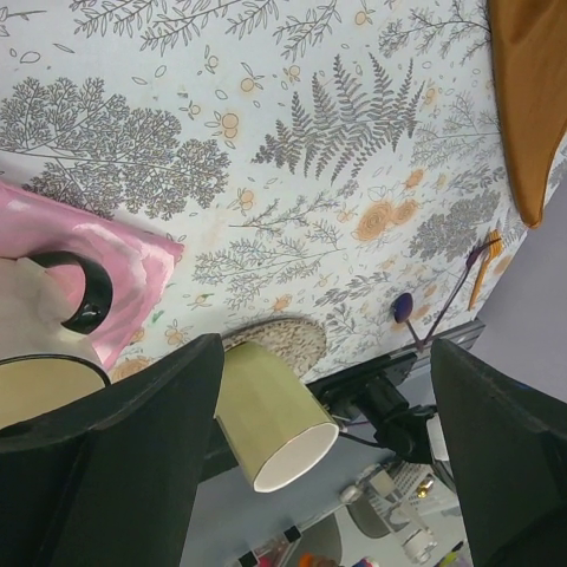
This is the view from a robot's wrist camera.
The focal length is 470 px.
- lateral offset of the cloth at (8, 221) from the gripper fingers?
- 15.4 cm to the left.
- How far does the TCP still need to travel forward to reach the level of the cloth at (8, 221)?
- Still 8.4 cm.
